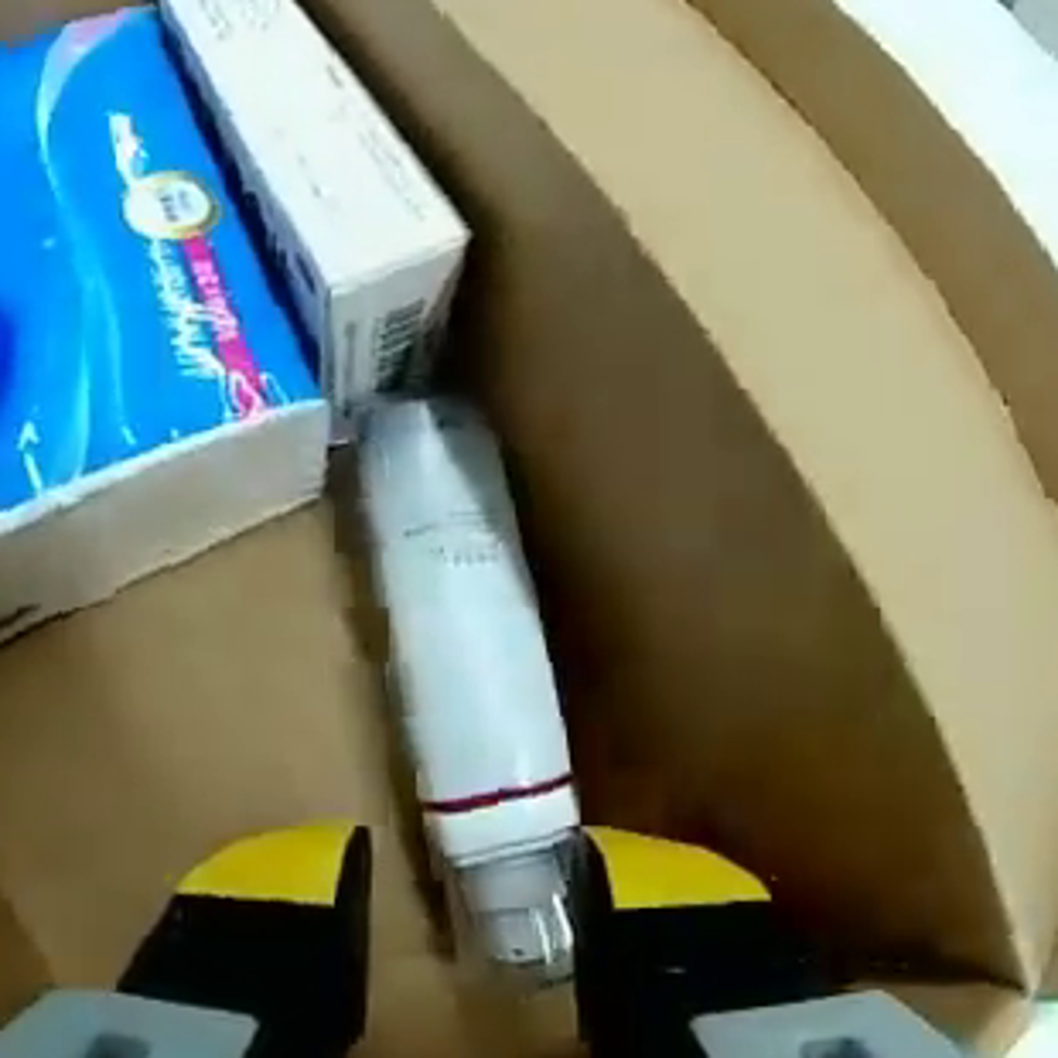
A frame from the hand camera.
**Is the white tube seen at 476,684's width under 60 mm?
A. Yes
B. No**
A

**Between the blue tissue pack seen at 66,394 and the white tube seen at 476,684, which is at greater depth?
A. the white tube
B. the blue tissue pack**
A

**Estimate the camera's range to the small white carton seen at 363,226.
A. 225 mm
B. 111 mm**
B

